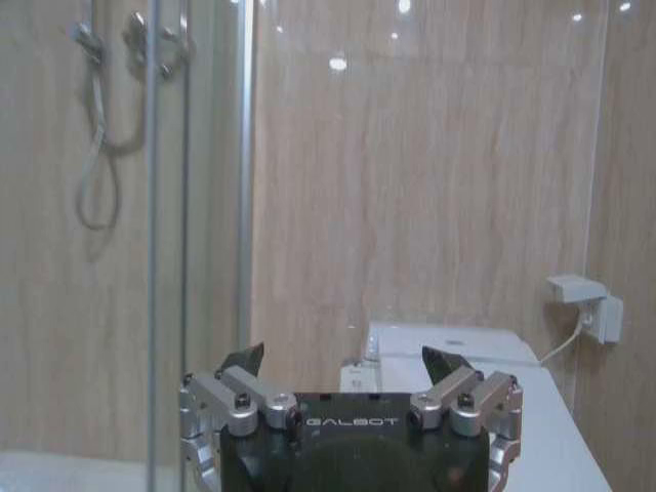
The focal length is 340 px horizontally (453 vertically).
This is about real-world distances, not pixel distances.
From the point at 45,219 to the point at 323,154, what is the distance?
88.3 centimetres

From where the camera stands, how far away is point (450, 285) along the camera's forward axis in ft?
3.419

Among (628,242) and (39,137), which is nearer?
(628,242)

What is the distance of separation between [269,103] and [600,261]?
104.6cm

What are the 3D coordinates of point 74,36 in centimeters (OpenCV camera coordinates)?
(-70.9, -44.1, 90.8)

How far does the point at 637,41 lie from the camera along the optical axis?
2.873 feet

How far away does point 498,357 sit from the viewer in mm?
772

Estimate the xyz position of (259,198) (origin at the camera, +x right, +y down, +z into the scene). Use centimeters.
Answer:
(-23.0, -12.4, 104.3)

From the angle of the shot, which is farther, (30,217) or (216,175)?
(30,217)

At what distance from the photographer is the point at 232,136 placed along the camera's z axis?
0.988 meters

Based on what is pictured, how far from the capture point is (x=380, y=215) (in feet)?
3.394

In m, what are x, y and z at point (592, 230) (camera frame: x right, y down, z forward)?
(0.782, -0.048, 1.005)

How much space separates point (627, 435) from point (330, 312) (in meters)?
0.830

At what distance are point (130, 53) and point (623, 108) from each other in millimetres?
1420

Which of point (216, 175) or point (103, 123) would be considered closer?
point (216, 175)

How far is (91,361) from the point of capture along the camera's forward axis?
105.6 centimetres

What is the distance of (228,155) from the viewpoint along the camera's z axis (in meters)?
0.981

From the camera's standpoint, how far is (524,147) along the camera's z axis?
1.008m

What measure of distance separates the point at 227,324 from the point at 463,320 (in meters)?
0.728

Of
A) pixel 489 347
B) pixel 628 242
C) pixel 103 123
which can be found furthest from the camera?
pixel 103 123

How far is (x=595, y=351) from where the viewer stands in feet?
3.238

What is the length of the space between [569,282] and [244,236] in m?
0.952

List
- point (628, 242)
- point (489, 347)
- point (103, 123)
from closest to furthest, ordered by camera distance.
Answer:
point (489, 347) < point (628, 242) < point (103, 123)
